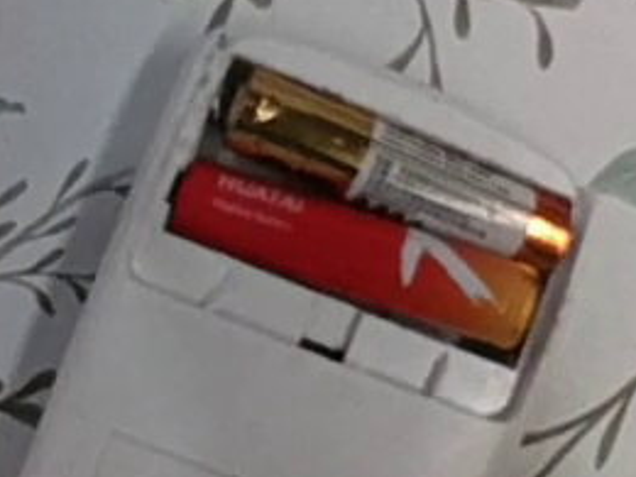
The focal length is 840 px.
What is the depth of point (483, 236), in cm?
9.5
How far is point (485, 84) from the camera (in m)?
0.113
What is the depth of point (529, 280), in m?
0.096
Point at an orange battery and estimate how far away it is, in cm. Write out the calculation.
Position in the image: (397, 270)
Opposite edges: (174, 197), (534, 315)
Apparent span = sqrt((534 - 174)^2 + (315 - 197)^2) = 379 px
Actual span: about 4.4 cm
Depth = focal length * actual span / apparent span = 840 * 4.4 / 379 = 9.8 cm
